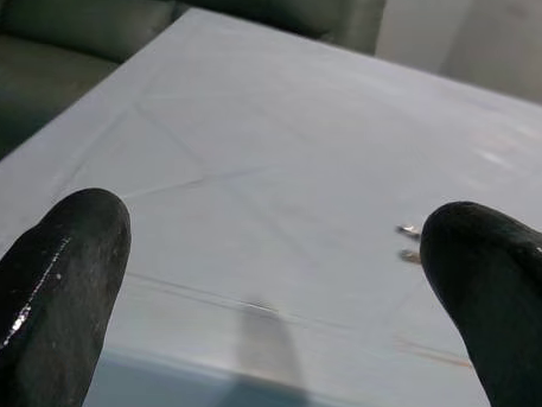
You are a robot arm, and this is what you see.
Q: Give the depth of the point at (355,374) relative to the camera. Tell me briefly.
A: The point at (355,374) appears at a camera distance of 17.8cm.
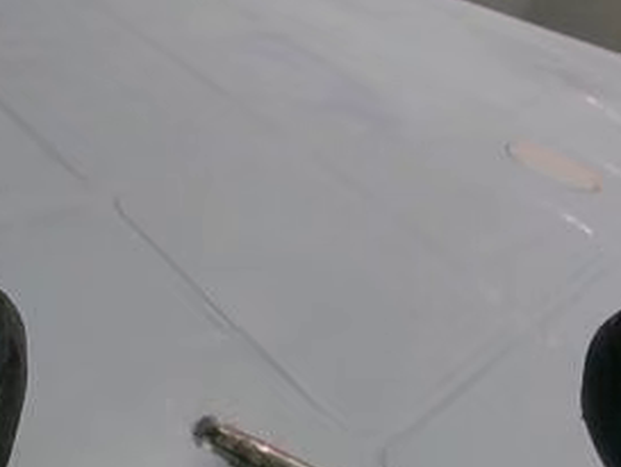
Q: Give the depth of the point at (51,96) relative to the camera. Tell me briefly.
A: The point at (51,96) appears at a camera distance of 32.8cm.
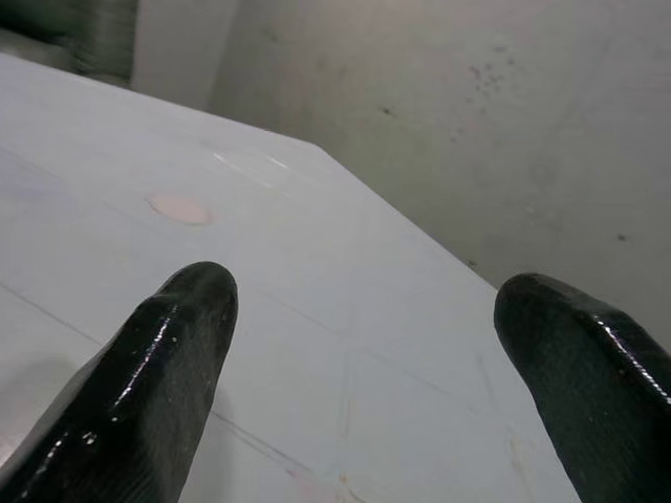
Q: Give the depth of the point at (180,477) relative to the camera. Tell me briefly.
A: The point at (180,477) appears at a camera distance of 7.4cm.
